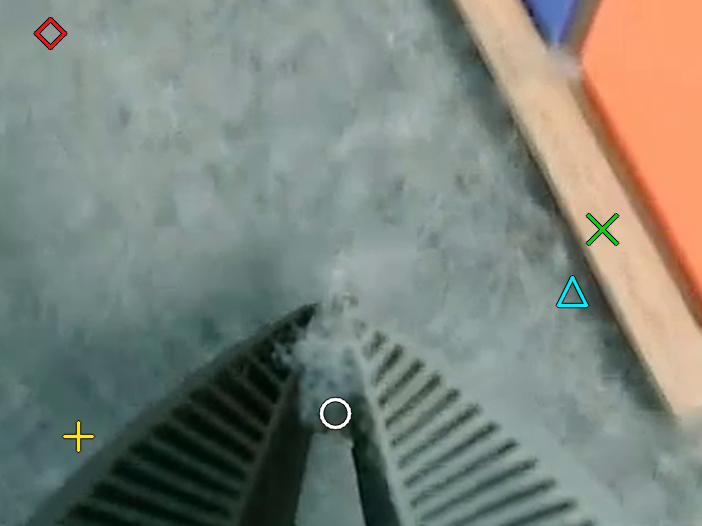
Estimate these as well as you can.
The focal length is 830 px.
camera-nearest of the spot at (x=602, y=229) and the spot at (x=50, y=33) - the spot at (x=602, y=229)
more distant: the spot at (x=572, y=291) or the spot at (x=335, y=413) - the spot at (x=572, y=291)
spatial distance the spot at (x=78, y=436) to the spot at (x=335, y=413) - 6.9 centimetres
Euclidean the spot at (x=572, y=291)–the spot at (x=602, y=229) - 1.3 centimetres
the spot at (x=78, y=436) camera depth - 16.3 centimetres
